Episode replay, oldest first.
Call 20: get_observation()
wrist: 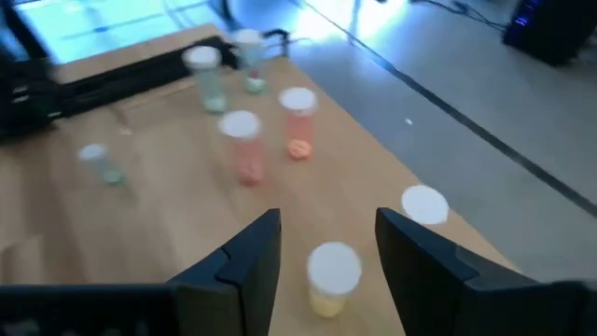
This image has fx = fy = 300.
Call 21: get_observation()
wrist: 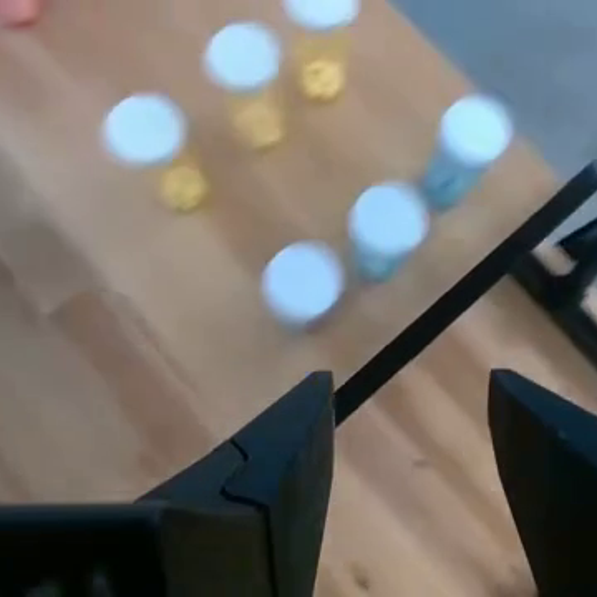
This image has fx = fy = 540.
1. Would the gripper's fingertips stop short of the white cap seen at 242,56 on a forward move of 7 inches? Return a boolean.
false
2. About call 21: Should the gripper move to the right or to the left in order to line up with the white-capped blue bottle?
right
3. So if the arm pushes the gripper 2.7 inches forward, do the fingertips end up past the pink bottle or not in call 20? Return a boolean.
false
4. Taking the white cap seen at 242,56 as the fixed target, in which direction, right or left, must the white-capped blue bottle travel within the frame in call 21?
left
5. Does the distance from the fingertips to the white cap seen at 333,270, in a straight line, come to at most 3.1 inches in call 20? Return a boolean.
true
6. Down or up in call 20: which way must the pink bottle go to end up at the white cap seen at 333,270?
down
